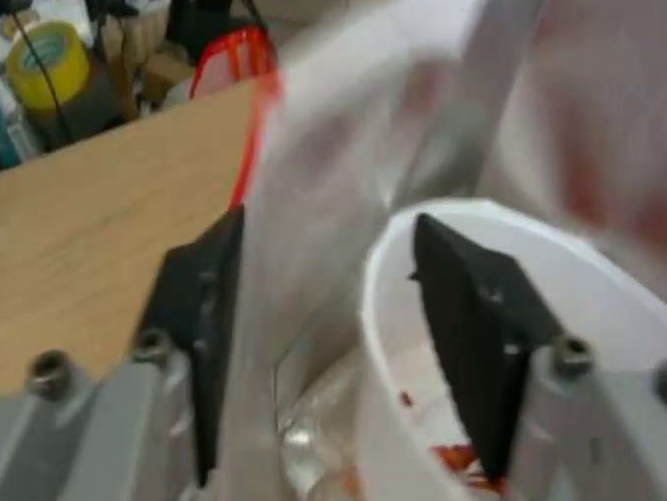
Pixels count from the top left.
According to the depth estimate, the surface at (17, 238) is 490 millimeters from the camera.
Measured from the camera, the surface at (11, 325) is 437 millimeters away.
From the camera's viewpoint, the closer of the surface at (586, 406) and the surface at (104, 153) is the surface at (586, 406).
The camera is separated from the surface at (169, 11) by 1879 millimeters.
